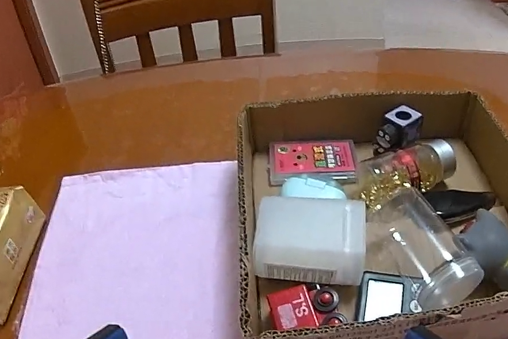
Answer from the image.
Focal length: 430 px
1. What's the grasp width for the white container at (304,239) (cm)?
about 8.1 centimeters
2. depth of the cardboard box at (489,161)
(Unit: cm)
about 39.1 centimeters
3. Say how far the cardboard box at (489,161) is from the white container at (304,239). (Unit: cm)
about 22.7 centimeters
